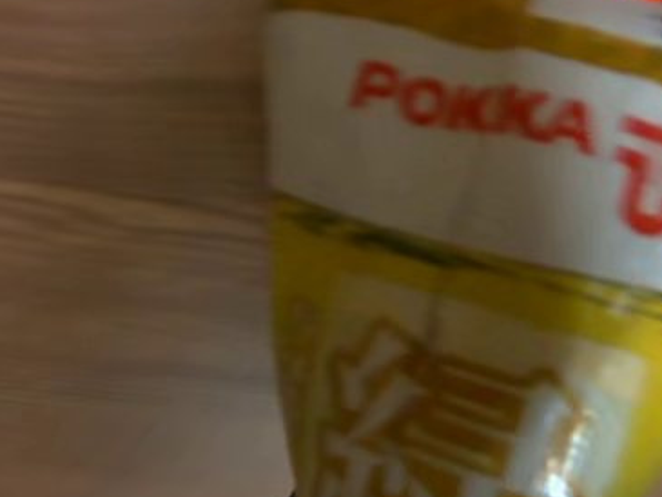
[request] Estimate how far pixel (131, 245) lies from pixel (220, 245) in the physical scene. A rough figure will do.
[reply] About 36 mm.
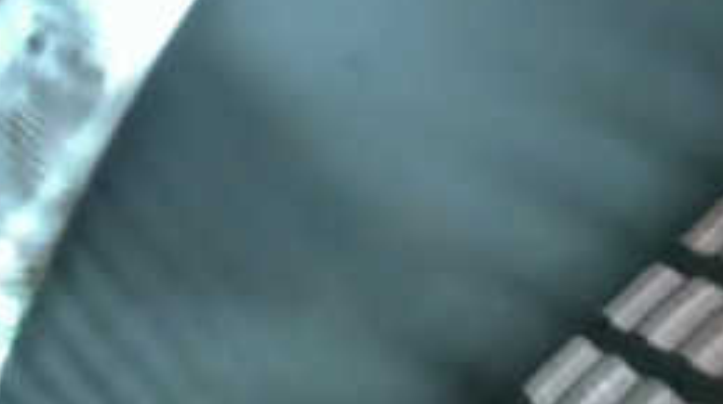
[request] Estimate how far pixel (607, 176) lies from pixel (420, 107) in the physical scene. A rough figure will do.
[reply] About 71 mm.
